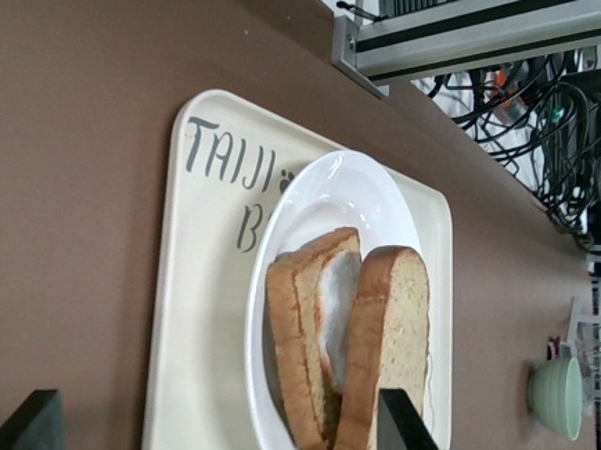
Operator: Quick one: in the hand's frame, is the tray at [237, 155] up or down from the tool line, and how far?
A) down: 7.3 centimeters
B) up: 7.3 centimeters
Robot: B)
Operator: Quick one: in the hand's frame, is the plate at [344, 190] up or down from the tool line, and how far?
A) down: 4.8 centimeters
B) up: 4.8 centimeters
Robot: B)
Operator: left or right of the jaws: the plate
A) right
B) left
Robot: A)
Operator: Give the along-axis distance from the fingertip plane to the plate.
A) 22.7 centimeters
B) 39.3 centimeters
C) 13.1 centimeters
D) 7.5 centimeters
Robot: A)
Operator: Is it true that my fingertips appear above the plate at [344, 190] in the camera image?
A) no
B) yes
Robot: A)
